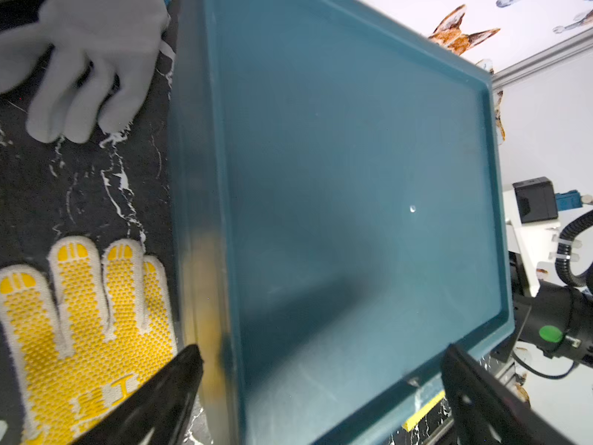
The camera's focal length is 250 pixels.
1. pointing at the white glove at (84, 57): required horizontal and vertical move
Left by 204 millimeters; up by 106 millimeters.
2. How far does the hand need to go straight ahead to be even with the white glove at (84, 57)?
184 millimeters.
